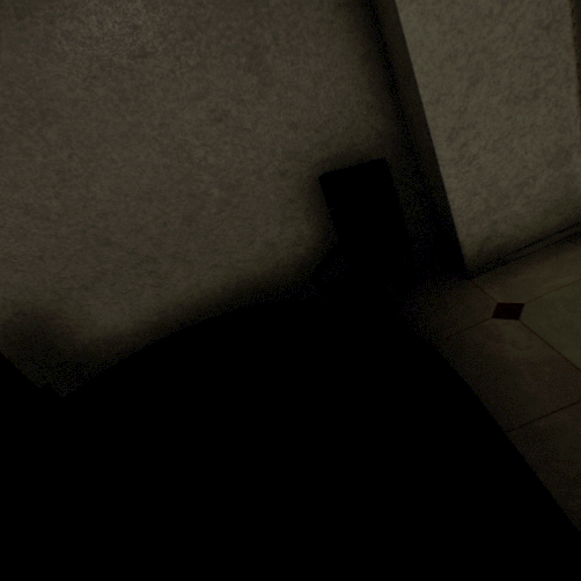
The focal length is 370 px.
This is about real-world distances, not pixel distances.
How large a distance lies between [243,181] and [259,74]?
697 mm

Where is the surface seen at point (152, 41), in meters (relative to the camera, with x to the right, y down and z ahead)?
(-0.84, -1.53, 2.30)

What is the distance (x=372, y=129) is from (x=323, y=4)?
81cm

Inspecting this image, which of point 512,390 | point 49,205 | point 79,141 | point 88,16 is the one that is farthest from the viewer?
point 49,205

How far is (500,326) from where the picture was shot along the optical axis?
2.18m

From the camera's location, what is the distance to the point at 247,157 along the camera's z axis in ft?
8.61

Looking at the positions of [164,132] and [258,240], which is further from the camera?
[258,240]

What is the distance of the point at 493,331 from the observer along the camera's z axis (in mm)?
2171

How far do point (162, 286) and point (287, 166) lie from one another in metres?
1.35

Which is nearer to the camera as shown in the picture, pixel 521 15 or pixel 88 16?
pixel 521 15

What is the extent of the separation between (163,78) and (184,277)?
1381 mm

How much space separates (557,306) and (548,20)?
1681 millimetres

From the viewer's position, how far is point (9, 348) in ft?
10.4

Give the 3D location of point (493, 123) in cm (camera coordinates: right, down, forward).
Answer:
(130, -107, 222)

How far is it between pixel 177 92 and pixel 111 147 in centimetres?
58

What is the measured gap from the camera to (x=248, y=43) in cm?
232

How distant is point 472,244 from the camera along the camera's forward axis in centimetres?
258

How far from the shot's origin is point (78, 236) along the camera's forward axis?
9.20 feet

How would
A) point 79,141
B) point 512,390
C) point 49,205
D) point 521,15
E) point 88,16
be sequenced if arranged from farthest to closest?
point 49,205 > point 79,141 > point 88,16 > point 521,15 > point 512,390

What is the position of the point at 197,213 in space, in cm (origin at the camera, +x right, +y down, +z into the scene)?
(-67, -57, 278)

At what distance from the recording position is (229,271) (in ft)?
9.81

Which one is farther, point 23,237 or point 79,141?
point 23,237

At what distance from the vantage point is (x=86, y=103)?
2432 mm
